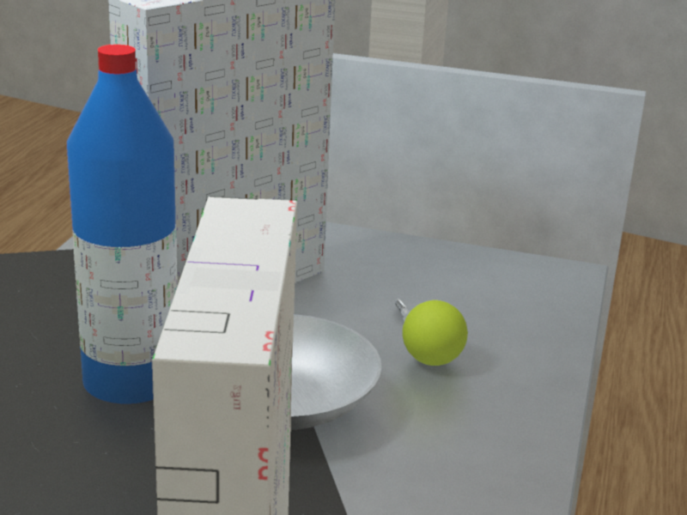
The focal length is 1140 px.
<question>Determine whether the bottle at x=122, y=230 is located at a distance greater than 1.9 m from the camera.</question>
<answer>No</answer>
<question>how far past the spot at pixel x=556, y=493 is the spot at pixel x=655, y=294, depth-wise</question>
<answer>2.085 m</answer>
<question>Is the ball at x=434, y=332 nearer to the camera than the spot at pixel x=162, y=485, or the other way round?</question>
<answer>The spot at pixel x=162, y=485</answer>
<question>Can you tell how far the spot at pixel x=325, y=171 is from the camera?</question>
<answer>1.209 m</answer>
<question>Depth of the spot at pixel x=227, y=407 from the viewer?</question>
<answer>0.539 m</answer>
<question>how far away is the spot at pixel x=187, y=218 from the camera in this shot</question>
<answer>1.096 m</answer>
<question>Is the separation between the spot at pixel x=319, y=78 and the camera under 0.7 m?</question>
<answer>No</answer>
